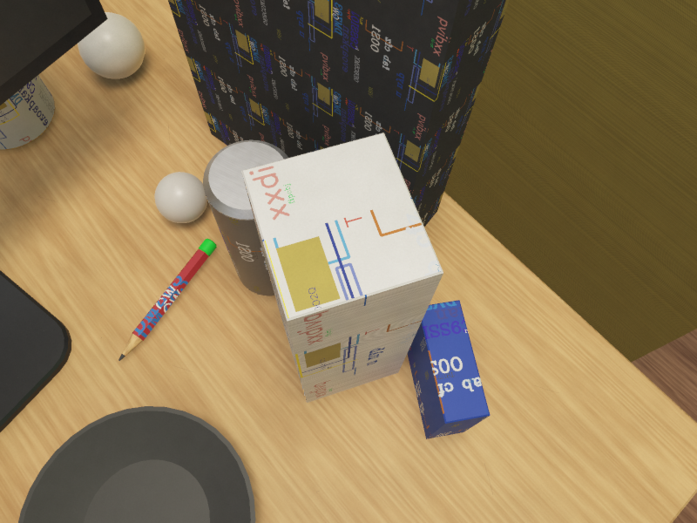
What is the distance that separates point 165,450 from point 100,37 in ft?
1.085

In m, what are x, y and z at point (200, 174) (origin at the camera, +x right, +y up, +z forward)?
(-0.123, 0.072, 0.489)

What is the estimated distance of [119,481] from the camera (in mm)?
391

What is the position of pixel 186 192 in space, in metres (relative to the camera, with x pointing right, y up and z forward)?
(-0.121, 0.052, 0.440)

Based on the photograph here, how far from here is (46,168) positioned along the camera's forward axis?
0.488 meters

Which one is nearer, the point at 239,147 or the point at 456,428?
the point at 239,147

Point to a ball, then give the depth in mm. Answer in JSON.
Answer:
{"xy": [180, 197], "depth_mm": 439}

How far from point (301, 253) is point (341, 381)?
0.159 meters

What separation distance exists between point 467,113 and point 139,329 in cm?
27.1

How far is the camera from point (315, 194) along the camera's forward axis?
263 millimetres

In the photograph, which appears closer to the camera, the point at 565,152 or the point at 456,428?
the point at 456,428

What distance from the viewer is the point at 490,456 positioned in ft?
1.333

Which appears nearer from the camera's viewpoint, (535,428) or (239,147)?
(239,147)

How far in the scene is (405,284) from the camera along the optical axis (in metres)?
0.248

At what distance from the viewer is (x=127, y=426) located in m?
0.390

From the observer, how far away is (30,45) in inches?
13.48

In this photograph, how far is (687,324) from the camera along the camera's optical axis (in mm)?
855

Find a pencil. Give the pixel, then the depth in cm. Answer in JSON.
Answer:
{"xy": [169, 295], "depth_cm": 43.6}

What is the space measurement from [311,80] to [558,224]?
2.317ft
